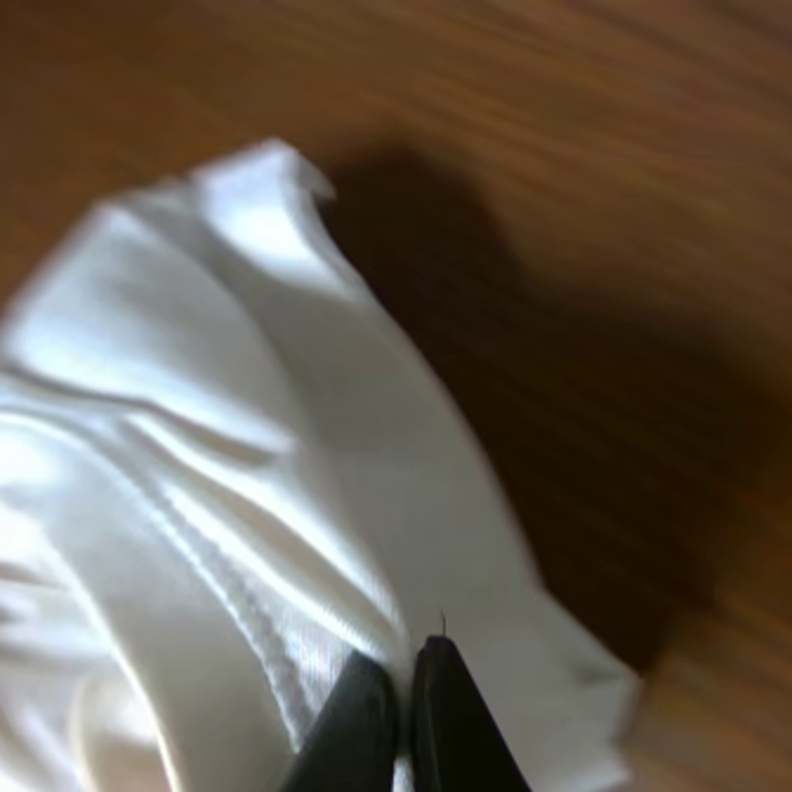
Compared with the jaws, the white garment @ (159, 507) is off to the left.
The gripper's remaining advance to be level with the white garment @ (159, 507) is 4.0 centimeters.
